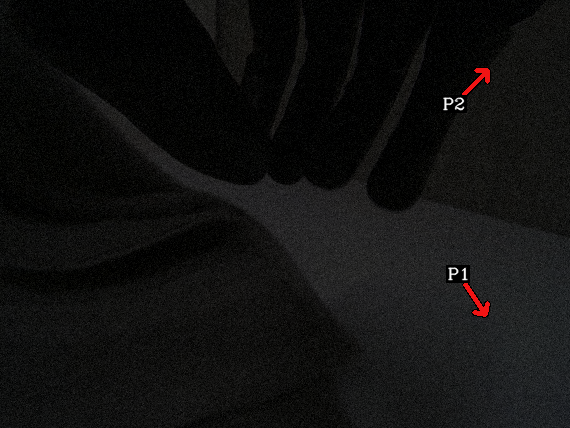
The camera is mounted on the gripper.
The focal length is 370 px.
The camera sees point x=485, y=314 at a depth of 11.0 inches.
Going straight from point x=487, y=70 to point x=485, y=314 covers 13.7 inches.
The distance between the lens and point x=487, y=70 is 18.6 inches.
